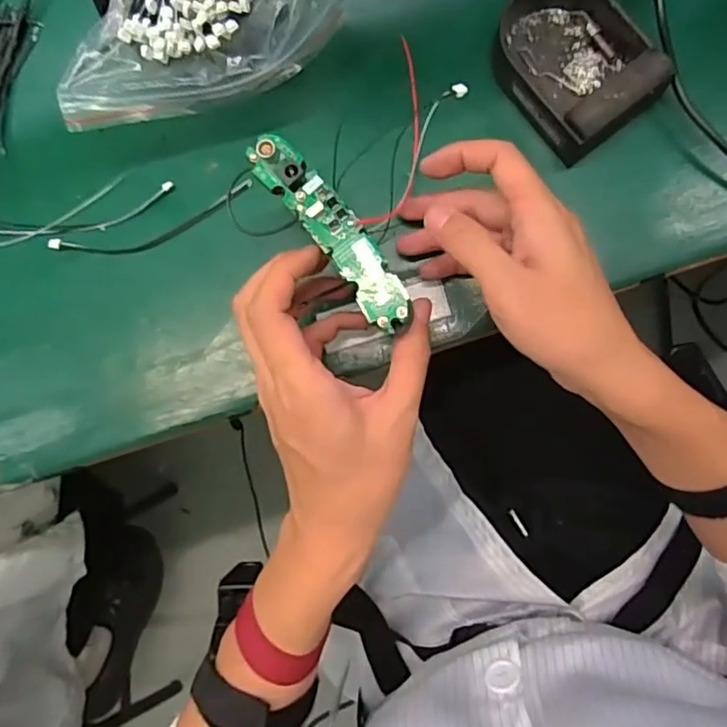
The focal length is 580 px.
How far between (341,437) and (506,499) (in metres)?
0.222

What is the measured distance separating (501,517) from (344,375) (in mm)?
177

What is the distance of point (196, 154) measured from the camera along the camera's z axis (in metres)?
0.387

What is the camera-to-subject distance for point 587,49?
0.351 meters

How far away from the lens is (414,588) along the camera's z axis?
1.584 feet

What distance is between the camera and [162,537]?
1.181 m

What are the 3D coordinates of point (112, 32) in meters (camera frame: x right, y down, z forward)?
(-0.142, -0.191, 0.336)

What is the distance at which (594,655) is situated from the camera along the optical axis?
1.088 ft

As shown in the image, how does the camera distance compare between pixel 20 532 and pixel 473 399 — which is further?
pixel 20 532

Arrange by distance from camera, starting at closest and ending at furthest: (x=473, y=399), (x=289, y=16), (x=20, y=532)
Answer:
(x=289, y=16)
(x=473, y=399)
(x=20, y=532)

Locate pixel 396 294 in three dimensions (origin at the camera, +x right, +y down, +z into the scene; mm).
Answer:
(17, -34, 273)

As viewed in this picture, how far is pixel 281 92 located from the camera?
1.267 feet

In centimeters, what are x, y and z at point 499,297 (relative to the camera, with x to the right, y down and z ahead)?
(6.5, -3.2, 26.6)

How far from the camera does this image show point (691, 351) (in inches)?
13.56

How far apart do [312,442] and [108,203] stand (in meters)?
0.224

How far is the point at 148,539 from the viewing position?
3.341 ft

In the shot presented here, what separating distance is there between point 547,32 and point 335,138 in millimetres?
155

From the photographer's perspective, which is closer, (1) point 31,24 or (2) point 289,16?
(2) point 289,16

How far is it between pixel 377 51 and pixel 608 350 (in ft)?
0.844

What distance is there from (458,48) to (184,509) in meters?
1.057

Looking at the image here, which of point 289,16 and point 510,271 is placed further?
point 289,16

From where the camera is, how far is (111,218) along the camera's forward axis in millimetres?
387

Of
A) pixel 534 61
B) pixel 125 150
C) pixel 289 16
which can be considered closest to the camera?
pixel 289 16
